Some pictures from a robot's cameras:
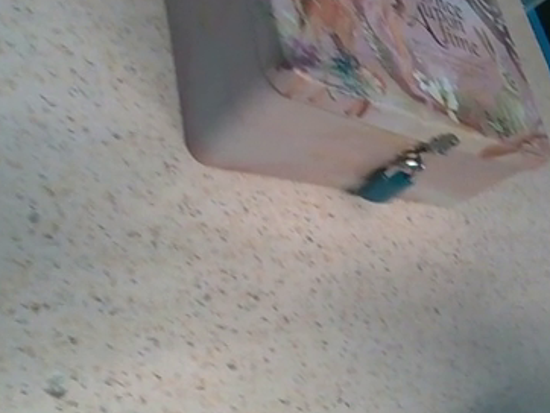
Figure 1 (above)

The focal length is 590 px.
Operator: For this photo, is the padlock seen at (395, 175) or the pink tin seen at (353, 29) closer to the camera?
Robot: the pink tin
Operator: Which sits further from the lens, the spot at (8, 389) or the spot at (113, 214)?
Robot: the spot at (113, 214)
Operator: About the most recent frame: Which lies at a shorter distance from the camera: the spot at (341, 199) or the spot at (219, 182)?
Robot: the spot at (219, 182)
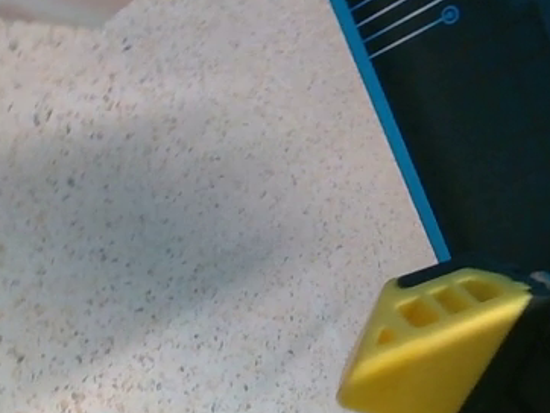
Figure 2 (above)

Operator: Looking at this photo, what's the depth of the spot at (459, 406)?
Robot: roughly 179 mm
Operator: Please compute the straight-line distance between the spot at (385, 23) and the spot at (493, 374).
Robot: roughly 547 mm
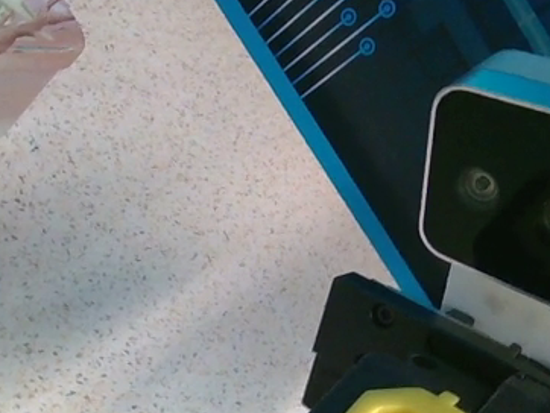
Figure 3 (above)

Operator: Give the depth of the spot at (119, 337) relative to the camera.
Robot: roughly 345 mm
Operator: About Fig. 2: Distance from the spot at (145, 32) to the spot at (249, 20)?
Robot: roughly 127 mm
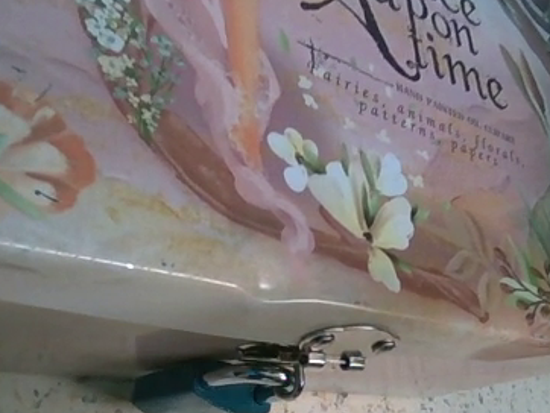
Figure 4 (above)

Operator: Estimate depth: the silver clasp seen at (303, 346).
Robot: roughly 115 mm
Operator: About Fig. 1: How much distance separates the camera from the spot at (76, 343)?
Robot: roughly 240 mm
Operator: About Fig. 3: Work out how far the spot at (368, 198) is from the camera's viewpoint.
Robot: roughly 700 mm
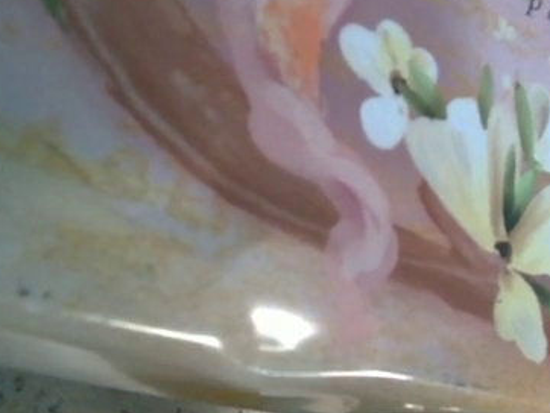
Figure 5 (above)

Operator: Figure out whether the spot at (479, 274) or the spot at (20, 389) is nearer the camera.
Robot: the spot at (479, 274)
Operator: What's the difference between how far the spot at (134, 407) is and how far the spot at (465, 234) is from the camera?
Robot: roughly 61 mm
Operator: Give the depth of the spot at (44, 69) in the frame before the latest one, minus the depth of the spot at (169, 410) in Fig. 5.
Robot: -39 mm
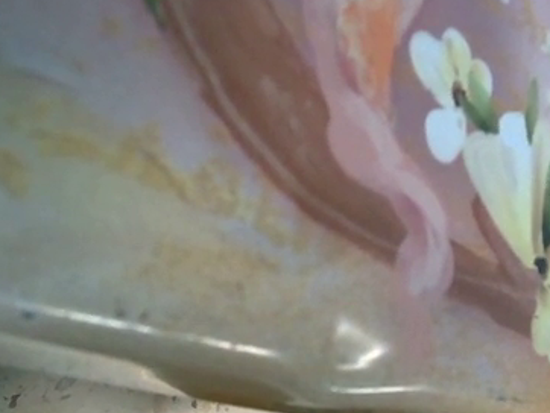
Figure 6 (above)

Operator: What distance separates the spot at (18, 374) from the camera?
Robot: roughly 113 mm
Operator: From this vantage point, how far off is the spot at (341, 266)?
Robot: roughly 51 mm
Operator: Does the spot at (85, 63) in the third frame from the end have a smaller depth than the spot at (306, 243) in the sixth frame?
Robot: no
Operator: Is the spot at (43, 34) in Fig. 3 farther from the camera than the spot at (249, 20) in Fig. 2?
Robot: no
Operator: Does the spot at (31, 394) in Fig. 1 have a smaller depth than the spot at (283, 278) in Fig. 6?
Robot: no
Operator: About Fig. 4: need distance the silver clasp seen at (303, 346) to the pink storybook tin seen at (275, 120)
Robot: roughly 44 mm
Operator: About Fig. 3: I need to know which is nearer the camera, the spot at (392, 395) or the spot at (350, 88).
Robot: the spot at (392, 395)
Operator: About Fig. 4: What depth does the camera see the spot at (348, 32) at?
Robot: roughly 136 mm
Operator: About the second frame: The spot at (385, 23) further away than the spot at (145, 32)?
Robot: yes
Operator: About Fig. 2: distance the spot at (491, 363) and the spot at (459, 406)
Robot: roughly 18 mm
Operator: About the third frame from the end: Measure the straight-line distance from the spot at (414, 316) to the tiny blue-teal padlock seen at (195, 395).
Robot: roughly 51 mm
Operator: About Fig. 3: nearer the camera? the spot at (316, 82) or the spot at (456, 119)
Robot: the spot at (456, 119)
